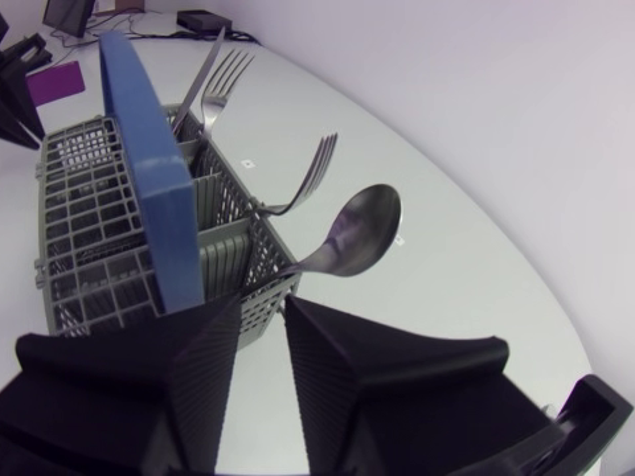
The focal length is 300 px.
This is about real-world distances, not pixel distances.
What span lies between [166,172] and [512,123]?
0.590 m

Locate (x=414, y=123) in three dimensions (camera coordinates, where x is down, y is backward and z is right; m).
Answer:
(-0.245, -0.606, 0.222)

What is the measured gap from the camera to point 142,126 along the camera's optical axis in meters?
0.080

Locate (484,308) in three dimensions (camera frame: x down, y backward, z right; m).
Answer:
(0.102, -0.379, 0.245)

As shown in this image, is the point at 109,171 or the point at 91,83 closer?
the point at 109,171

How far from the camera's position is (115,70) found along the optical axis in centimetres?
9.0

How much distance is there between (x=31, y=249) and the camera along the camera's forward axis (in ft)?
0.718

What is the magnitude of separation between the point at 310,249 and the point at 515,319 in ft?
1.140

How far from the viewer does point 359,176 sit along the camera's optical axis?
47.1cm

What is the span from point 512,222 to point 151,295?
2.048 ft

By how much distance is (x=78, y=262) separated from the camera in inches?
5.25

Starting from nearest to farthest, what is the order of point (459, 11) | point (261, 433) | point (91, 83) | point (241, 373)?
1. point (261, 433)
2. point (241, 373)
3. point (459, 11)
4. point (91, 83)

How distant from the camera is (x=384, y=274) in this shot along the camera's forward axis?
0.361m

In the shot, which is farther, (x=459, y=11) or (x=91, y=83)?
(x=91, y=83)

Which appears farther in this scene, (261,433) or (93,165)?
(261,433)

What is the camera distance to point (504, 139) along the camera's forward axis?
1.551 feet

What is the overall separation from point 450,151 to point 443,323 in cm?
38.3

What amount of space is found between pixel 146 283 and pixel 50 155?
16.2 cm

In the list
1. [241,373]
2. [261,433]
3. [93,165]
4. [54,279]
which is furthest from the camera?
[241,373]

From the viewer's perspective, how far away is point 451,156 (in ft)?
1.882

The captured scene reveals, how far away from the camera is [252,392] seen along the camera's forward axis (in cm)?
23.0

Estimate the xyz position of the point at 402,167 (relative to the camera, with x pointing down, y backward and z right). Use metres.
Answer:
(-0.129, -0.537, 0.162)

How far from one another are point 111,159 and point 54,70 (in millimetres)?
670
